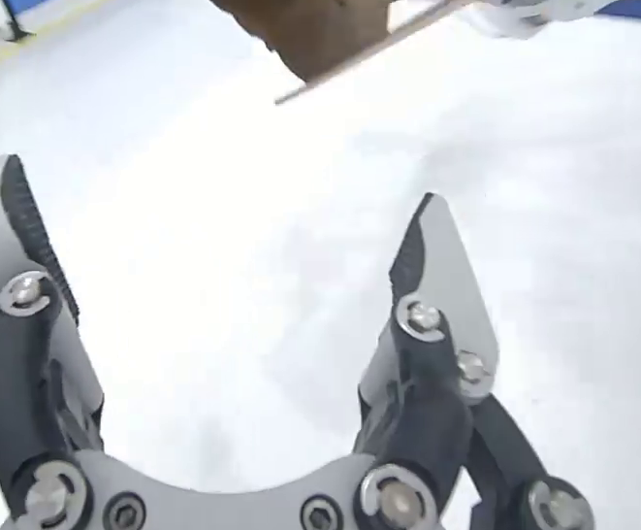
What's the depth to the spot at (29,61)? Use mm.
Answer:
Looking through the camera, the spot at (29,61) is about 2137 millimetres away.
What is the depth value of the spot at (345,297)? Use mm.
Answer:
In camera coordinates, the spot at (345,297) has a depth of 383 millimetres.
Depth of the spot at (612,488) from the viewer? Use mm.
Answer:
The picture puts the spot at (612,488) at a depth of 303 millimetres.
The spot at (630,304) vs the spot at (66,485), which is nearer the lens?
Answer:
The nearer to the camera, of the spot at (630,304) and the spot at (66,485), is the spot at (66,485).
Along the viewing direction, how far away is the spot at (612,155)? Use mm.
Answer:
The z-distance from the camera to the spot at (612,155) is 486 millimetres.
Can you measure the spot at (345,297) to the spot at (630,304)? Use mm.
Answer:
The direct distance between the spot at (345,297) and the spot at (630,304) works out to 201 millimetres.
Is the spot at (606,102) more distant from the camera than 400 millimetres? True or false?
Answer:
true
